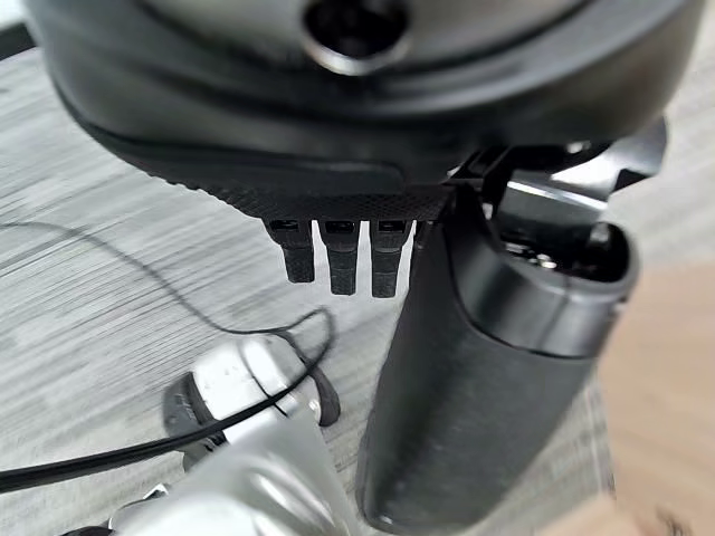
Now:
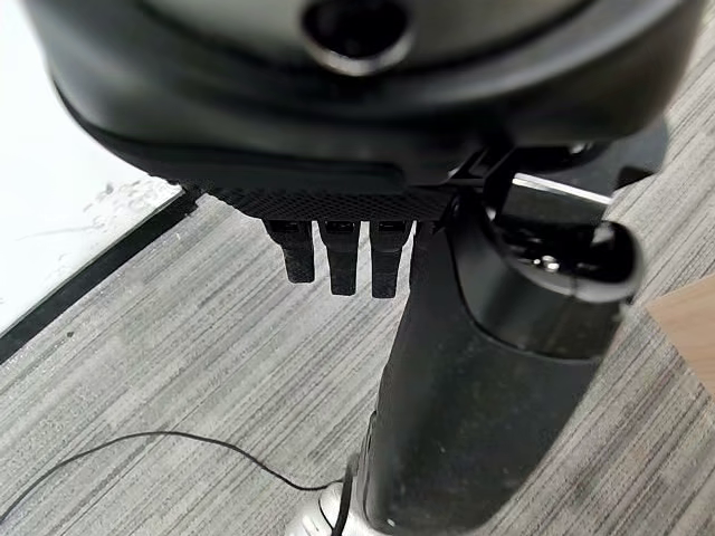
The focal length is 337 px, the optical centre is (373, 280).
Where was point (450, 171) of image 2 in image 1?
on the gripper
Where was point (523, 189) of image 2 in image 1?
moved
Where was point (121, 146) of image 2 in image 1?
on the gripper
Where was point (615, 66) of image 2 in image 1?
on the gripper
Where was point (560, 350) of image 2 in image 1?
on the gripper
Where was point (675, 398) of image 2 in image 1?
hidden
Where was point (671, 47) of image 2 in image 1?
on the gripper
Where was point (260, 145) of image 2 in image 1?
on the gripper
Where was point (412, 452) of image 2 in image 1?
on the gripper
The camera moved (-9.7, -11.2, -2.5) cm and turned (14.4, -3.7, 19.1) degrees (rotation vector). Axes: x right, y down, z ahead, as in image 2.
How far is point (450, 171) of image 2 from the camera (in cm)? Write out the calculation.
In image 1: it moves with the camera, so can't triangulate
Depth ≈ 5.7 cm
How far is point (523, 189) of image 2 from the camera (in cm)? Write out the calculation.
In image 1: it moved, so can't triangulate
Depth ≈ 5.6 cm
